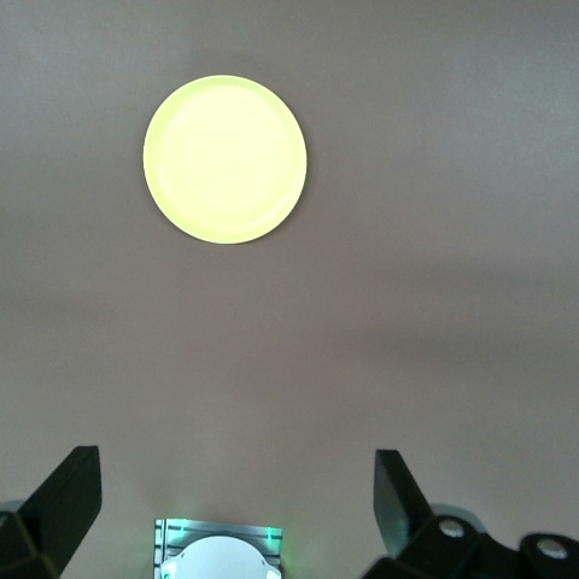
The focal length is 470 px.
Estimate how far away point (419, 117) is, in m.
0.528
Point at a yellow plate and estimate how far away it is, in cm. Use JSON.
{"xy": [224, 161], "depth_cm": 54.1}
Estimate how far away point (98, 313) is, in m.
0.600
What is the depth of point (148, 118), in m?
0.531
